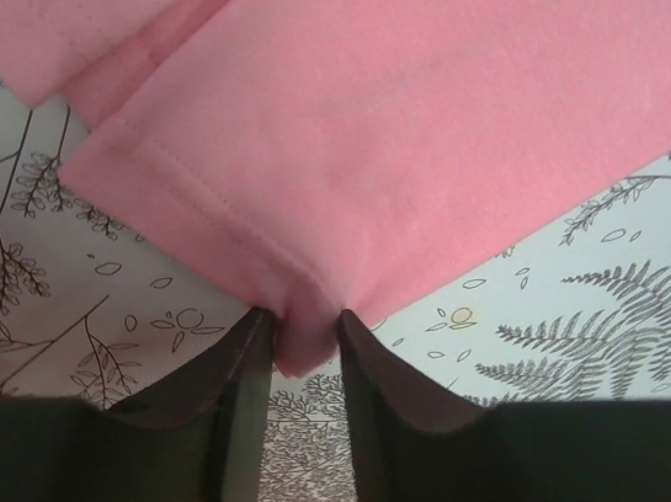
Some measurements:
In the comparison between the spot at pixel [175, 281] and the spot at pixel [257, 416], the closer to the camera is the spot at pixel [257, 416].
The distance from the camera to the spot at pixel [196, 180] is 5 in.
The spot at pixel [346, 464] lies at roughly 8 in from the camera.
